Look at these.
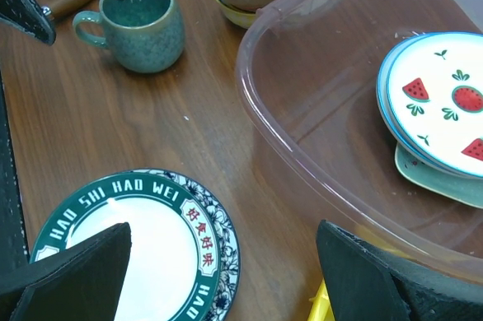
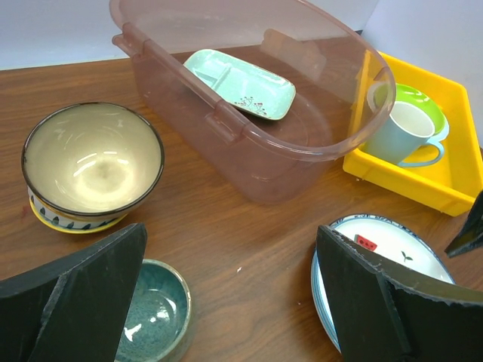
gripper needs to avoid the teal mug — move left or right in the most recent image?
Left.

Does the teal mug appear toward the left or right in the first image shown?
Left.

